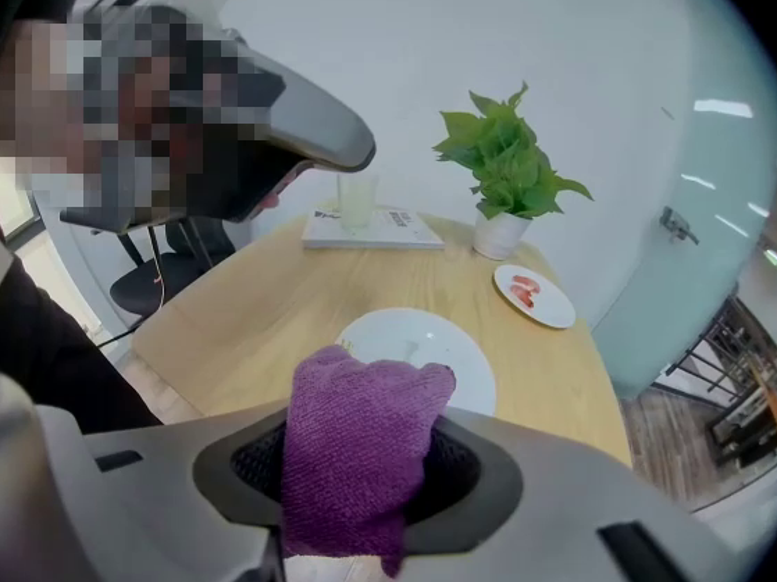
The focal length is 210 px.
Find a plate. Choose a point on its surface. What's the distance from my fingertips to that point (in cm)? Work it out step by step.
Where the fingertips would meet: pixel (347, 400), depth: about 10.7 cm
Plate: pixel (421, 353), depth: about 19.7 cm
Ahead = object depth - fingertip depth = 19.7 - 10.7 = 9.0 cm
Right of the fingertips: about 6.7 cm
Down from the fingertips: about -0.3 cm
Straight-line distance = sqrt(ahead^2 + right^2 + down^2) = sqrt(9.0^2 + 6.7^2 + (-0.3)^2) = 11.2 cm
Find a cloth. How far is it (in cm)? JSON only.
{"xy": [356, 445], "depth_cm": 6.4}
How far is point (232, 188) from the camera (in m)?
0.102
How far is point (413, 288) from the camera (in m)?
0.286
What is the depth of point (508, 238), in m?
0.331
